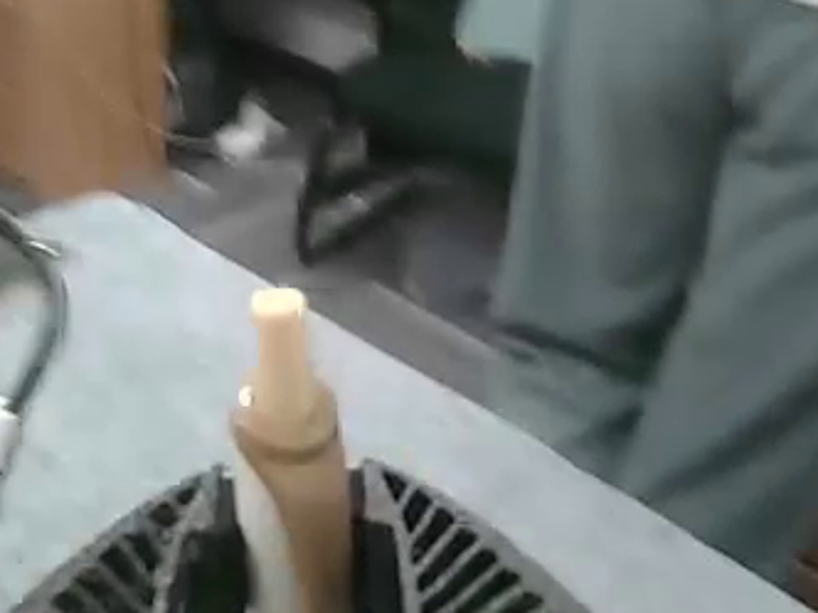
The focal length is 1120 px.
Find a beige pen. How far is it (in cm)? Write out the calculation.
Location: (291, 486)
Endpoints: (250, 608), (348, 599)
Size in the image = √((348 − 250)² + (608 − 599)²) = 98 px
Actual size ≈ 1.1 cm
Depth = focal length × actual size ÷ size in the image = 1120 × 1.1 ÷ 98 = 12.6 cm
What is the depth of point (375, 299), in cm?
180.2
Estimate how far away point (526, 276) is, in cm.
84.7
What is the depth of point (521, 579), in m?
0.106
